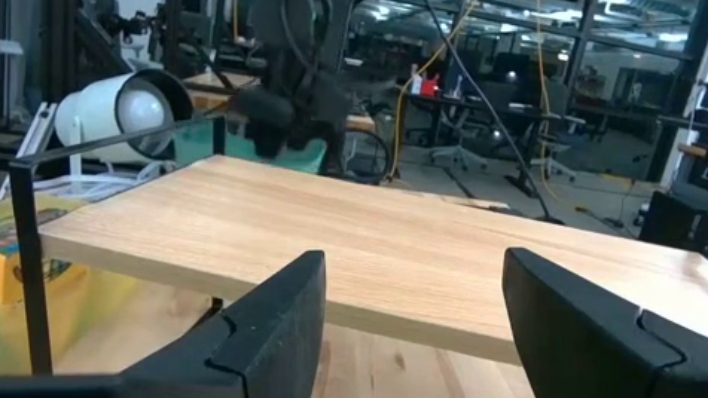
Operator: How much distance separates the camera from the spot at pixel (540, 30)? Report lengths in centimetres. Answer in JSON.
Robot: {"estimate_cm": 412}
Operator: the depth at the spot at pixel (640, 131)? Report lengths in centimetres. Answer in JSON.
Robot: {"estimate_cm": 417}
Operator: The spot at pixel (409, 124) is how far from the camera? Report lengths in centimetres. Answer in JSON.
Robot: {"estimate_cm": 449}
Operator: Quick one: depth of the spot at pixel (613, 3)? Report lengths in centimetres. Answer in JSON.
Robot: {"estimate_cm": 399}
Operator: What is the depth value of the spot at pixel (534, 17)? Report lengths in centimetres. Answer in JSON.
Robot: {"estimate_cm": 410}
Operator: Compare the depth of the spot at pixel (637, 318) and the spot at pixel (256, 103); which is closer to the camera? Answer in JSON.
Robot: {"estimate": "spot at pixel (637, 318)"}
